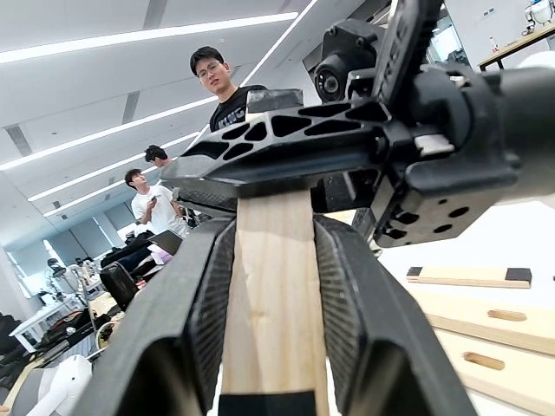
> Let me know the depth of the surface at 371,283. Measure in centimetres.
6.1cm.
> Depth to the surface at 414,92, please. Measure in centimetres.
10.2cm.
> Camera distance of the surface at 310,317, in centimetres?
7.8cm.
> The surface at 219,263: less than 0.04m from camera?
Nope.
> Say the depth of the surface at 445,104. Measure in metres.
0.099m.
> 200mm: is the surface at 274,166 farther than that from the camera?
Nope.
